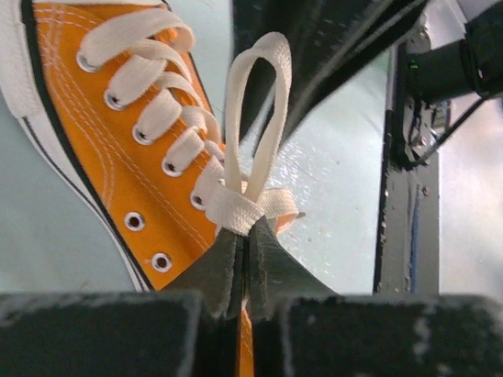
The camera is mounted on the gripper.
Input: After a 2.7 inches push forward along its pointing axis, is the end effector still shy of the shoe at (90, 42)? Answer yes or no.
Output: no
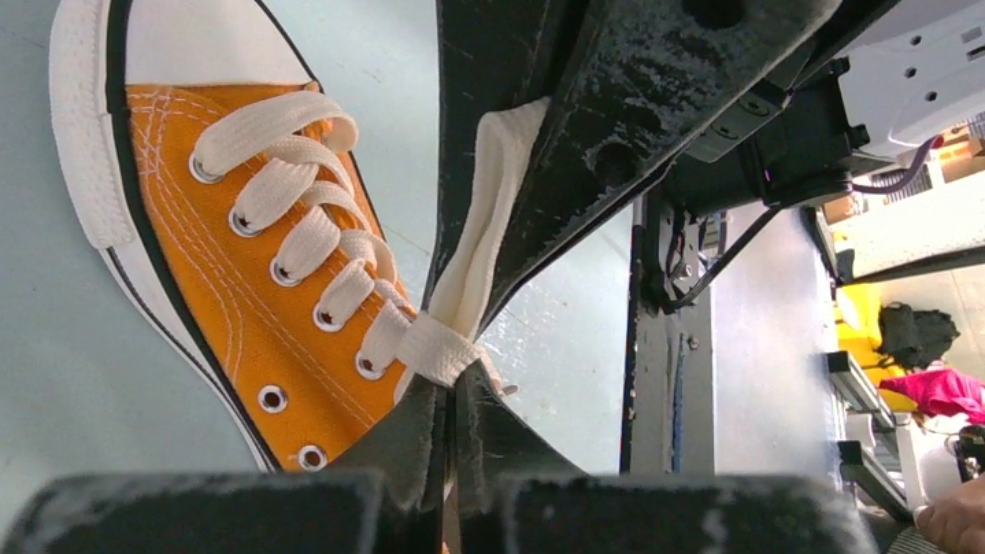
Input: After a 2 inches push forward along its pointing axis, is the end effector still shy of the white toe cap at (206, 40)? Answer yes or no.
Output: yes
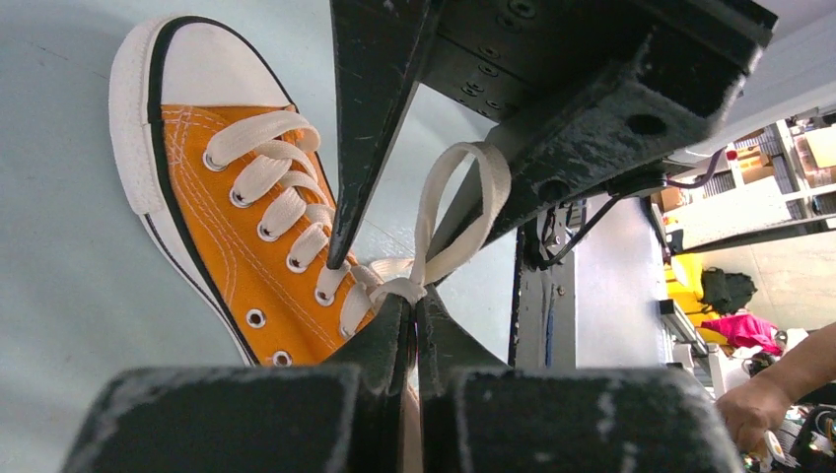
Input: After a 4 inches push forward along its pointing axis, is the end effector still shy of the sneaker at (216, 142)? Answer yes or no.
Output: no
